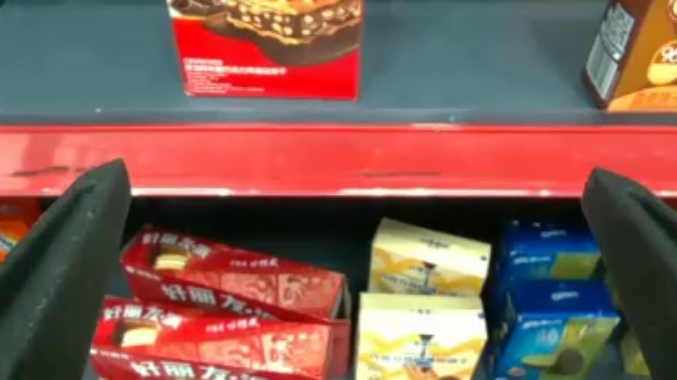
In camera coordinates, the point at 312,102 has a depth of 36 centimetres.
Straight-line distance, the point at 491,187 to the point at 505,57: 9 centimetres.
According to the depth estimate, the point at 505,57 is 40 centimetres from the camera.
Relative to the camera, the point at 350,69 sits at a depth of 35 centimetres.
